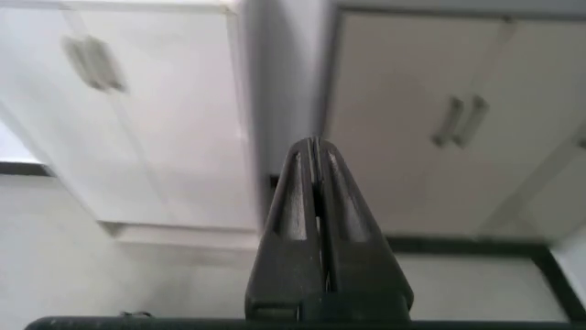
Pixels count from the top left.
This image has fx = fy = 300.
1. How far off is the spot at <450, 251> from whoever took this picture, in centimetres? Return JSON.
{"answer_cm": 114.9}
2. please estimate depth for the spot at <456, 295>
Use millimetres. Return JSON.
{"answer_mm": 1060}
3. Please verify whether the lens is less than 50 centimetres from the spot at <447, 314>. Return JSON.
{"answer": false}
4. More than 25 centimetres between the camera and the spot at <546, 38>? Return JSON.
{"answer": true}
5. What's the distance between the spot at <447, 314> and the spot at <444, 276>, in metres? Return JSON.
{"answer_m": 0.136}
